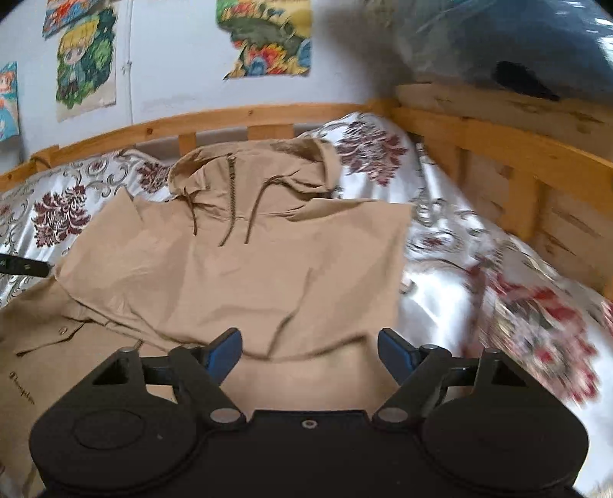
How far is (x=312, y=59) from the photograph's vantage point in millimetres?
663

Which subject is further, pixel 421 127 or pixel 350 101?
pixel 350 101

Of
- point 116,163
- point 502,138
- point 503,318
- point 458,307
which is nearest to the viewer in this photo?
point 503,318

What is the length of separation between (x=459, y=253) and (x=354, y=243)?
0.427 ft

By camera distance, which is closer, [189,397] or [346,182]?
[189,397]

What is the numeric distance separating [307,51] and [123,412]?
88.7cm

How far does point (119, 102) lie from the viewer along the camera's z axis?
0.64 metres

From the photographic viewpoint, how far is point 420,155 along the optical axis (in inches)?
20.80

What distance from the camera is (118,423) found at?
0.04 meters

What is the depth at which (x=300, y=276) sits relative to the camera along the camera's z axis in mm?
337

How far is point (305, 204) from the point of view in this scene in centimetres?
44.9

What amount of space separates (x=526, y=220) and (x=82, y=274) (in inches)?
26.20

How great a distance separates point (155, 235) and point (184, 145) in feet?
1.33

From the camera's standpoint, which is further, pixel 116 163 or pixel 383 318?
pixel 116 163

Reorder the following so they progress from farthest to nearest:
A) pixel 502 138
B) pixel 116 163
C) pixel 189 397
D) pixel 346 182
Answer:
pixel 116 163 > pixel 346 182 > pixel 502 138 > pixel 189 397

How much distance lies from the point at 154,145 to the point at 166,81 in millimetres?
207

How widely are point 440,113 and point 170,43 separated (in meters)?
0.78

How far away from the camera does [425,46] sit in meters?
0.37

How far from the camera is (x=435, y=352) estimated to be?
0.291ft

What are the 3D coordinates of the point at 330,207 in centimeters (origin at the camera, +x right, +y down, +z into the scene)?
(2.7, -9.2, 42.9)

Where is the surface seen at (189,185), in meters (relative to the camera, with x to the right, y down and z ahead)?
(-0.236, -0.155, 0.493)

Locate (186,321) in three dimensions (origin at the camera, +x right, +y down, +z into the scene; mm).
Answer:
(-130, 55, 269)

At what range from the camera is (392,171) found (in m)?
0.52
